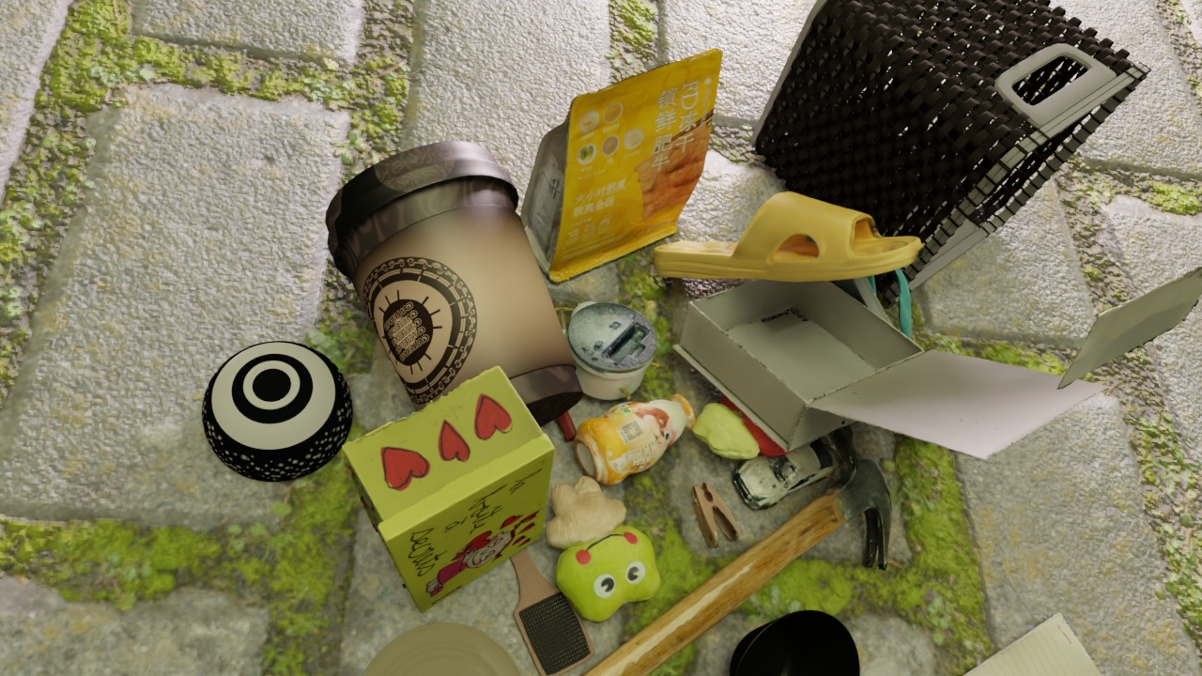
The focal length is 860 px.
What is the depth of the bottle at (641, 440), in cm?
76.9
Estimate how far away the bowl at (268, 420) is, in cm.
71.2
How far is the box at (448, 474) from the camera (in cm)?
62.5
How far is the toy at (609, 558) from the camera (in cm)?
72.3
